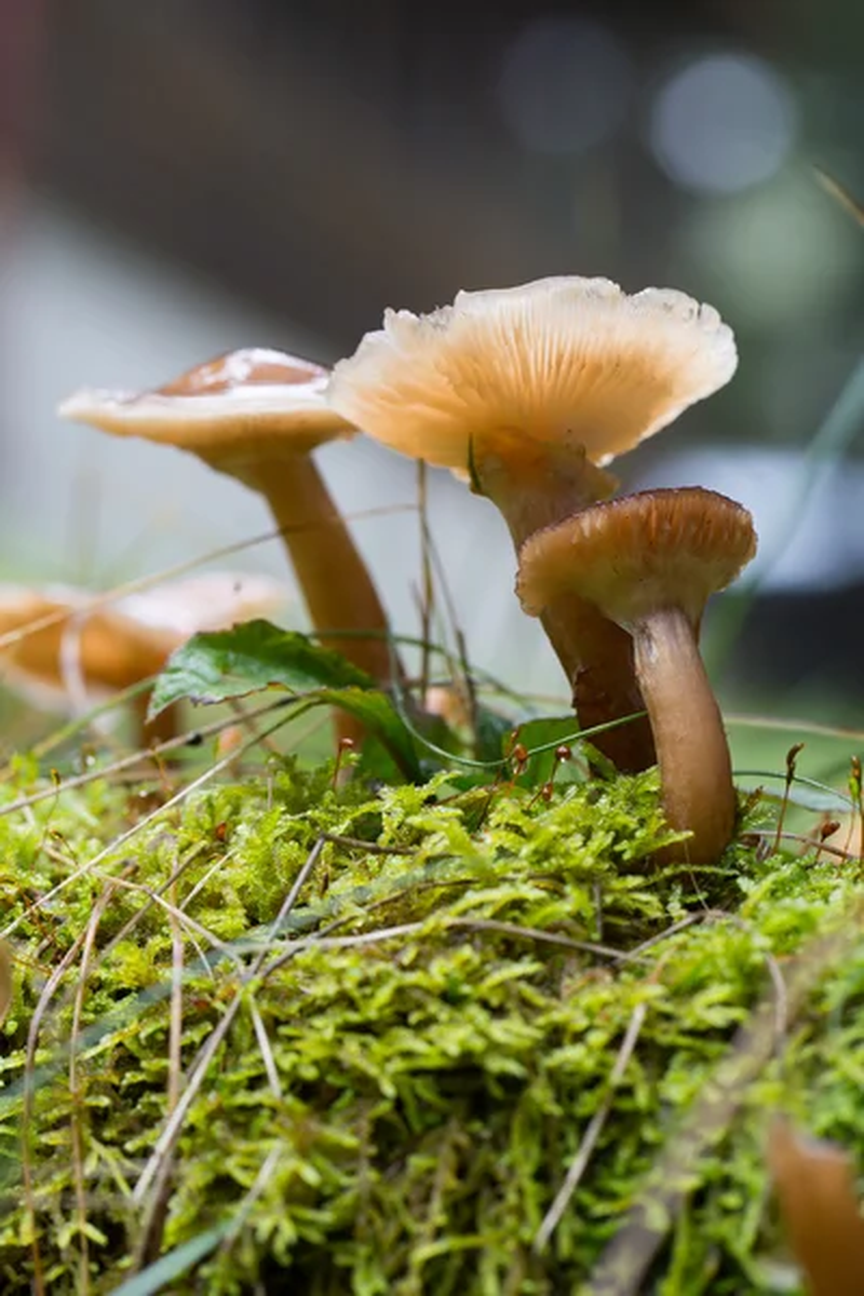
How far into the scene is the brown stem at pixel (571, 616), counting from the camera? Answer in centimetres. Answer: That's 23.2 cm.
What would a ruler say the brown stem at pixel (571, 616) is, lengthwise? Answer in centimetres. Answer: Roughly 5.3 cm.
